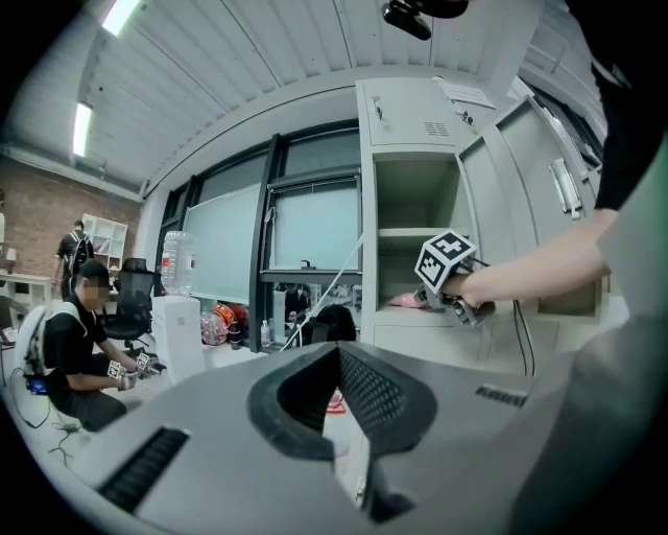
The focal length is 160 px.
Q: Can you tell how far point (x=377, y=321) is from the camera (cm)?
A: around 33.3 centimeters
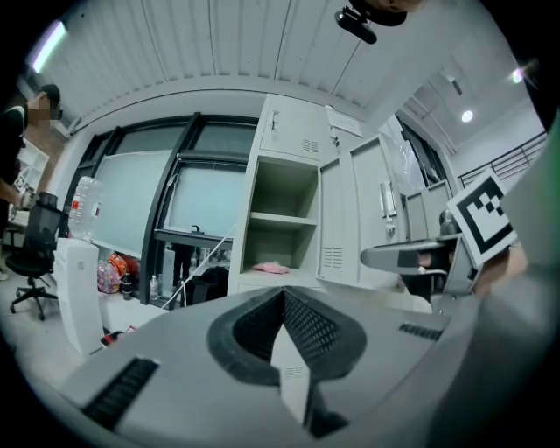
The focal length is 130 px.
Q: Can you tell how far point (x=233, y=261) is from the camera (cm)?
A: around 37.0 centimeters
